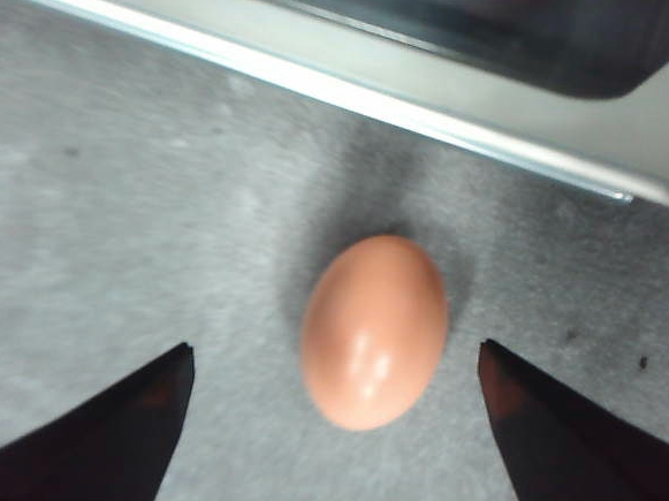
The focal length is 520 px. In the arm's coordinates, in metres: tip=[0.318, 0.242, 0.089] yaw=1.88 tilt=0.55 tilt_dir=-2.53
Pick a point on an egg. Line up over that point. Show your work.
Egg: at (373, 331)
Going straight down, the gripper lands at: (354, 350)
Error right in the picture: about 0.005 m
Error up in the picture: about 0.006 m
Picture right, in the arm's axes = (cos(yaw), sin(yaw)) = (cos(1.88), sin(1.88)) = (-0.304, 0.953)
Picture up, in the arm's axes = (-sin(yaw), cos(yaw)) = (-0.953, -0.304)
Move = error right * picture right + error up * picture up = 0.005 * (-0.304, 0.953) + 0.006 * (-0.953, -0.304) = (-0.007, 0.003) m
New position = tip + move = (0.318, 0.242) + (-0.007, 0.003) = (0.311, 0.245) m
Length of the move = sqrt((-0.007)^2 + 0.003^2) = 0.008 m
Already lined up (within 0.02 m)? 0.008 < 0.02, so yes
